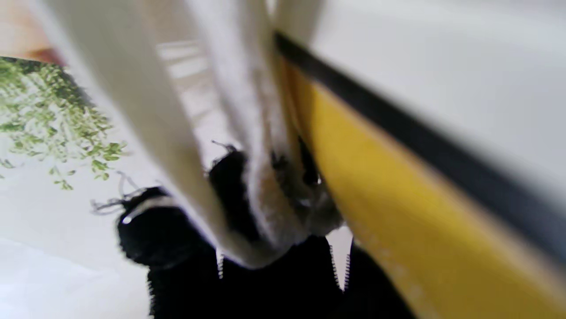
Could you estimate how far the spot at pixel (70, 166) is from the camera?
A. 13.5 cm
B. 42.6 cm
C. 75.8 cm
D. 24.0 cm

D

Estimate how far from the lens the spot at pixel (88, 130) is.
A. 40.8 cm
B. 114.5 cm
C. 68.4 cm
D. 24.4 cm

D

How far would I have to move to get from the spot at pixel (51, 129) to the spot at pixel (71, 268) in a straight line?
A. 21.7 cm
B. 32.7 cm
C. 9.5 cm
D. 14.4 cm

D

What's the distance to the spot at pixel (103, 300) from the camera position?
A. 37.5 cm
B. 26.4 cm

B

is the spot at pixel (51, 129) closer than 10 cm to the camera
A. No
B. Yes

A

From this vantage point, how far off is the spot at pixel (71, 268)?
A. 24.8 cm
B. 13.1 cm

A

